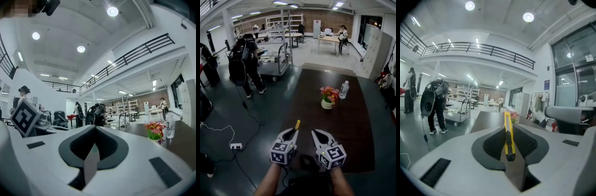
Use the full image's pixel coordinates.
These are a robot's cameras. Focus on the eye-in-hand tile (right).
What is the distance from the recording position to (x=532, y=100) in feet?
8.905

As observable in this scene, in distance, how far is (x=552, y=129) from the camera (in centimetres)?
120.5

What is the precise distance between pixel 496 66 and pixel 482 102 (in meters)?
4.898

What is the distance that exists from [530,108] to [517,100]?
1174 millimetres

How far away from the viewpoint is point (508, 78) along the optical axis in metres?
4.224

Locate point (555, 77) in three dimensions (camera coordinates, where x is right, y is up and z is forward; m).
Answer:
(2.440, 0.907, 1.678)

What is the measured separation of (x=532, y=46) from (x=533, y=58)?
33.22 inches

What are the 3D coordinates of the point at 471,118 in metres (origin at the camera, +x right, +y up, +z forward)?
(-1.212, -0.929, 2.478)

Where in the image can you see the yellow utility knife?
(508,135)

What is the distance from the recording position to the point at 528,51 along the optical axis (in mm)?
2750

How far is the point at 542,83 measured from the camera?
2.197 metres

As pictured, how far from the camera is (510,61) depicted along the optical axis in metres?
2.370

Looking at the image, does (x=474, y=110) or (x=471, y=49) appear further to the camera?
(x=474, y=110)

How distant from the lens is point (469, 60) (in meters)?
2.170

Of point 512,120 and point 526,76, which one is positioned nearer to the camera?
point 512,120

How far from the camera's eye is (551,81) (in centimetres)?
169.5

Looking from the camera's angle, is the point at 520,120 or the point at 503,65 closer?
the point at 520,120

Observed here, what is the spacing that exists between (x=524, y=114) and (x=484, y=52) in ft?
13.132
